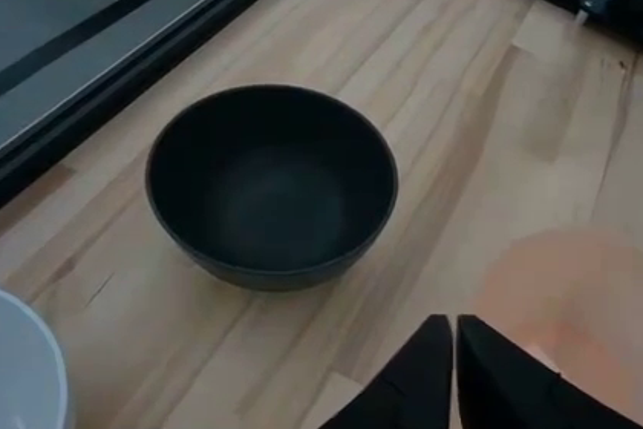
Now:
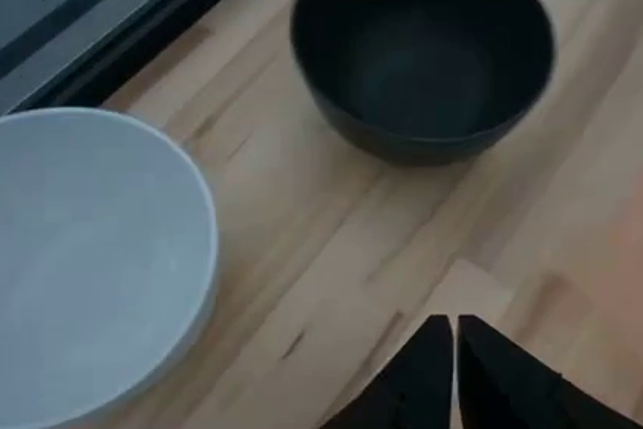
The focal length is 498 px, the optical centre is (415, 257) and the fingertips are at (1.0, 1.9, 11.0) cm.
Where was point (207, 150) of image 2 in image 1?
[65, 296]
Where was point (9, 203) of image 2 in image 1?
out of view
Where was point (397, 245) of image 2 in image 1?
[270, 367]
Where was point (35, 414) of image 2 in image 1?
out of view
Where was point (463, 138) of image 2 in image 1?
[324, 264]
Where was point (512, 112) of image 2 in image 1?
[366, 235]
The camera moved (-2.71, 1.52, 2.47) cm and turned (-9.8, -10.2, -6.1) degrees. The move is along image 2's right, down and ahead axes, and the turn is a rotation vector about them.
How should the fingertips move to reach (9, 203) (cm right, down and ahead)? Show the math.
Match in image 1: out of view, so can't triangulate
Estimated depth ~ 25.5 cm
Right of the camera ~ -21.1 cm
Down from the camera ~ -2.9 cm
Offset = (right, down, depth) - fingertips = (-21.1, -2.9, 25.5) - (1.0, 1.9, 11.0) = (-22.1, -4.8, 14.5) cm
If I closed now, would that point be between the fingertips? no
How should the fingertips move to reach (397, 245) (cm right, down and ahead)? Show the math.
Match in image 1: (270, 367)
Lens distortion: small
Without the rotation = (270, 367) rotated by (9.8, 10.2, 6.1) degrees = (359, 267)
Disparity in x = 359 - 397 = -38 px
Pixels from centre = 359 - 415 = -56 px
Depth = (focal length * move right - pixels from centre * move ahead) / disparity = (498 * (-2.71) - (-56) * 2.47) / (-38) = (-1349.58 - (-138.32)) / (-38) = -1211.26 / (-38) = 31.9 cm
Right of the camera = (x - centre x) * depth / focal length = (397 - 415) * 31.9 / 498 = -1.2 cm
Down from the camera = (y - centre y) * depth / focal length = (245 - 257) * 31.9 / 498 = -0.8 cm
Offset = (right, down, depth) - fingertips = (-1.2, -0.8, 31.9) - (1.0, 1.9, 11.0) = (-2.2, -2.7, 20.9) cm
If I closed now, would that point be between the fingertips? no
